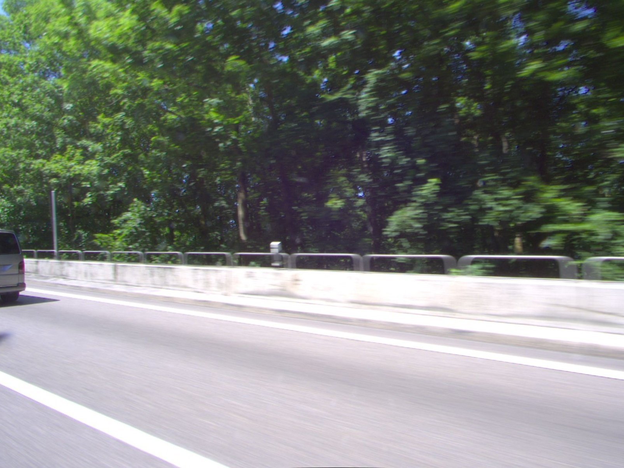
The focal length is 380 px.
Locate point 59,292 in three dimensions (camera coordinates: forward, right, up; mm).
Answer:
(13076, -8256, -1837)

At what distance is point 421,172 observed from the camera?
1174 cm

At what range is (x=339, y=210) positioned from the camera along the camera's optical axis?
13.6m

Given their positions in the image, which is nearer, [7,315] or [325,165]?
[7,315]

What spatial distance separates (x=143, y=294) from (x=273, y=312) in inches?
197

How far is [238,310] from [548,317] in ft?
21.0

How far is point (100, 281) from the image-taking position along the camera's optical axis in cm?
1447

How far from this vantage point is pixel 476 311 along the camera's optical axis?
260 inches

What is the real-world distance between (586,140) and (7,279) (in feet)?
49.9

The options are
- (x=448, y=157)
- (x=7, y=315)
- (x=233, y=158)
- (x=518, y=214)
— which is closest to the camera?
(x=7, y=315)

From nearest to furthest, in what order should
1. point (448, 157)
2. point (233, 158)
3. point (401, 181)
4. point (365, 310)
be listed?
1. point (365, 310)
2. point (448, 157)
3. point (401, 181)
4. point (233, 158)

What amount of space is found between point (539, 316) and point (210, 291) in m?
8.12

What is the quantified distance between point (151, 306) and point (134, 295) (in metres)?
2.12

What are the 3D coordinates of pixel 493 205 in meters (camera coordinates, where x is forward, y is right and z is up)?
(10.46, 5.10, 0.76)

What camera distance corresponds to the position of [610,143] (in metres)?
9.39

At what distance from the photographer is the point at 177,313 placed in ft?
29.2

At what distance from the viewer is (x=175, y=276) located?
38.7 feet

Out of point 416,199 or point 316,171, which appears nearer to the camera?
point 416,199

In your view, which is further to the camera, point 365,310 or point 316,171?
point 316,171

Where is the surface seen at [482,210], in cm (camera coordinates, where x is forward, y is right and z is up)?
(1100, 503, 67)

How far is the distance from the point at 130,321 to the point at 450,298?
632 cm

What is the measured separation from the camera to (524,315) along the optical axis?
6133 mm

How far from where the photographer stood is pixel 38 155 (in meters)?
26.4
